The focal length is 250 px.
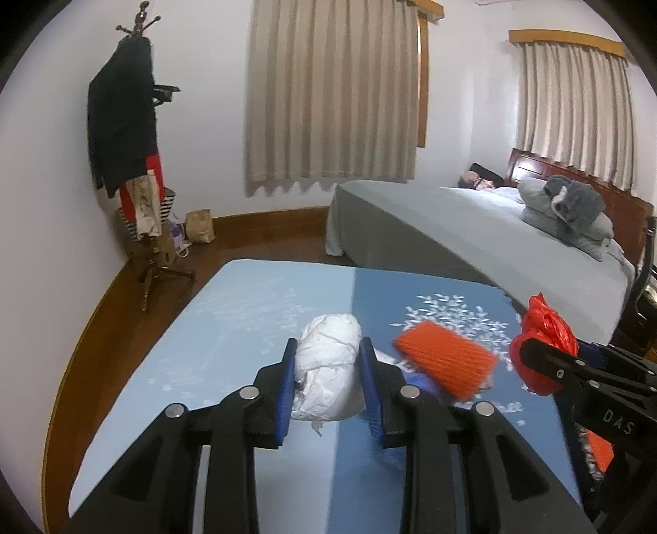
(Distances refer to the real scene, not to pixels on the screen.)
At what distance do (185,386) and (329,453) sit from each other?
0.598 ft

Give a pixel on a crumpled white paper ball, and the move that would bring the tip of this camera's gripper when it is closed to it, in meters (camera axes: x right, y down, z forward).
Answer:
(327, 378), offset (0.000, 0.006, -0.033)

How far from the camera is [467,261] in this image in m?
0.729

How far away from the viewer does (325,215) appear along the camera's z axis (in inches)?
85.60

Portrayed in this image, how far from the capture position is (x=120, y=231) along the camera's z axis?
1135mm

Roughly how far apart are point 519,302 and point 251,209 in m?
1.966

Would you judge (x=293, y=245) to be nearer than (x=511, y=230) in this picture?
No

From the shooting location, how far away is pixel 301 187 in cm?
201.9

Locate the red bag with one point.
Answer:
(546, 329)

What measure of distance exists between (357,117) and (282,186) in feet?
2.855

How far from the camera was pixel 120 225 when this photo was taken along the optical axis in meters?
1.121

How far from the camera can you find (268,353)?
30.7 cm

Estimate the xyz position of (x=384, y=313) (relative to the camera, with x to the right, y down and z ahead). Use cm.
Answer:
(8.7, 5.2, 38.4)

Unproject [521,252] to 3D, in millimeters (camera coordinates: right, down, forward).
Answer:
(744, -105, 757)

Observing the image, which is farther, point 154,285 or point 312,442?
point 154,285

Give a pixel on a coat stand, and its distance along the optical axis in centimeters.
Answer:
(140, 164), 77.2 centimeters

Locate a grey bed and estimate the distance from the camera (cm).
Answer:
[493, 247], 77.7 cm

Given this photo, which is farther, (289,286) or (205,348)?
(289,286)

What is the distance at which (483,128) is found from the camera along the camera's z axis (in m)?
2.181

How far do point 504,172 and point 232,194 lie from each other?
2838 mm

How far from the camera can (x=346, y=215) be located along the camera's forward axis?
156.5 cm

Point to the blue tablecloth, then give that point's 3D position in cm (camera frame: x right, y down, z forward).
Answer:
(246,329), at (-11.6, 7.0, 34.3)
